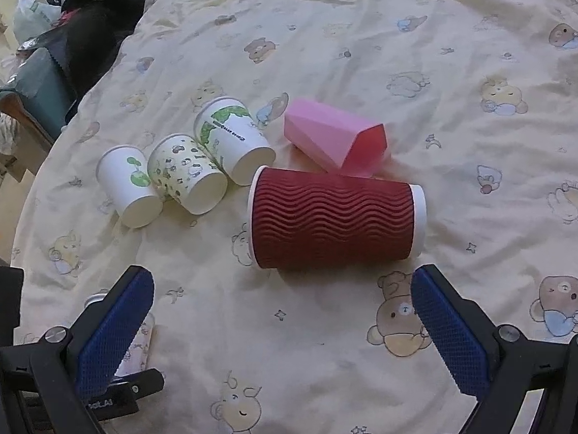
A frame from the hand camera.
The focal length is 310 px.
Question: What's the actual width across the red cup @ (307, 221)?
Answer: 71 mm

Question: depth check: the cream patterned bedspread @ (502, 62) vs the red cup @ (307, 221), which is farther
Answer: The cream patterned bedspread

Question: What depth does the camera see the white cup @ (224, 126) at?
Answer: 319 mm

